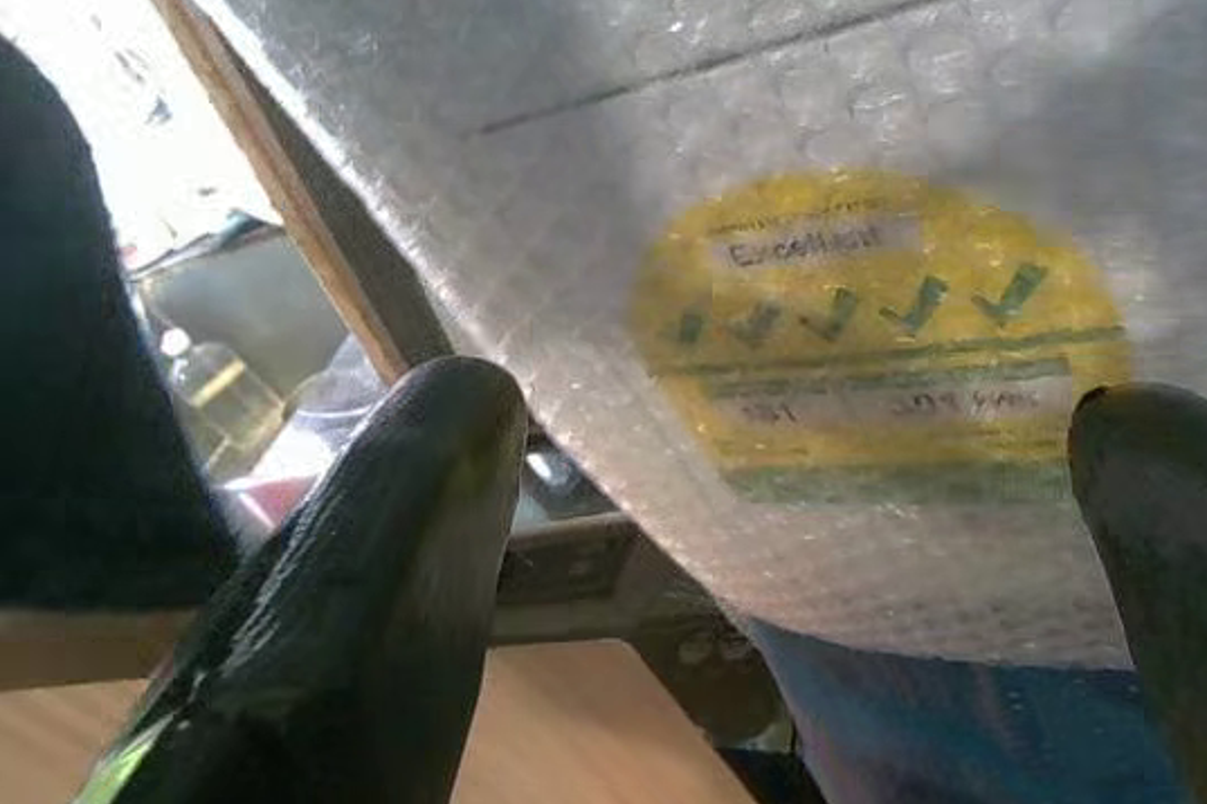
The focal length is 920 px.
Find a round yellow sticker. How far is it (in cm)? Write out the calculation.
Pixel: (882, 342)
Opposite edges: (635, 339), (1123, 325)
Apparent size = √((1123 − 635)² + (339 − 325)²) = 488 px
Actual size ≈ 8.0 cm
Depth = focal length × actual size ÷ apparent size = 920 × 8.0 ÷ 488 = 15.1 cm
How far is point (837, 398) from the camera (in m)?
0.16
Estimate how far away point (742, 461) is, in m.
0.18
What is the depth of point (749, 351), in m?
0.16
